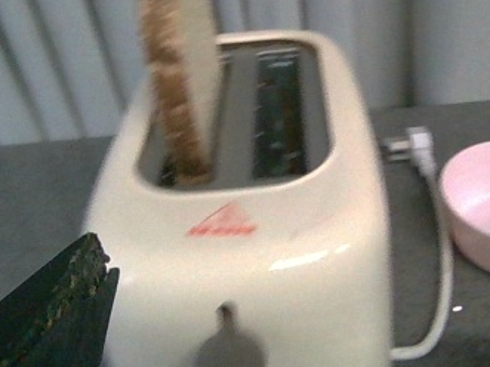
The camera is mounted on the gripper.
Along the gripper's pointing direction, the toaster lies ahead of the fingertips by 5.4 centimeters.
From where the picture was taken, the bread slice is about 26.3 centimeters away.
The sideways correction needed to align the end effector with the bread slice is 5.7 centimeters left.
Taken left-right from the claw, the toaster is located 2.2 centimeters left.
